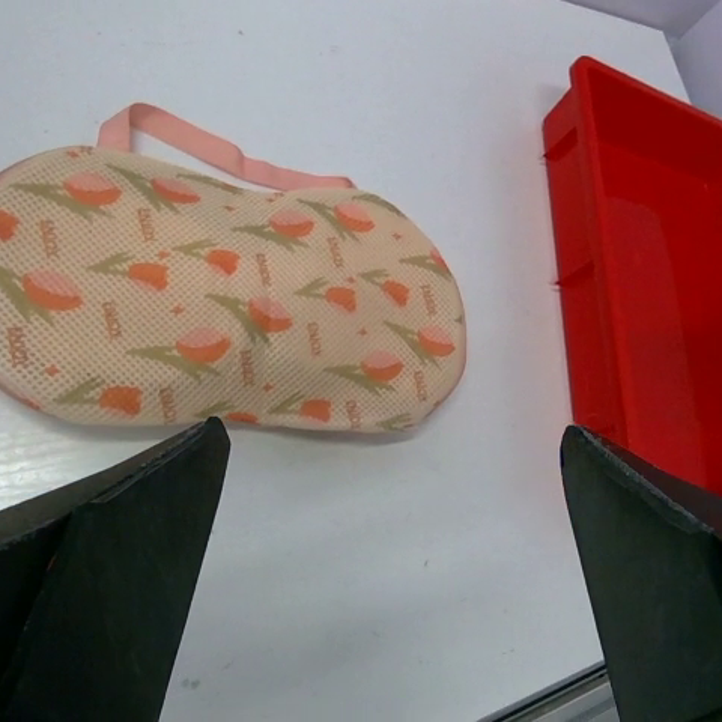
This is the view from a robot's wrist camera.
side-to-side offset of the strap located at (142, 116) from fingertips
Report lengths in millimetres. Left by 194 millimetres
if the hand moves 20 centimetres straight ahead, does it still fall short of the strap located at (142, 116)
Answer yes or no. Yes
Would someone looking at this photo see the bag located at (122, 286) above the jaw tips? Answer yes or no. Yes
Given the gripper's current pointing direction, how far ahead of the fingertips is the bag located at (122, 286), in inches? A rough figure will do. 7 inches
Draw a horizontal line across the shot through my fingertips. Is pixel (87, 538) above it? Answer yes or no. No
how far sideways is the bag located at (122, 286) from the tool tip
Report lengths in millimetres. Left by 167 millimetres
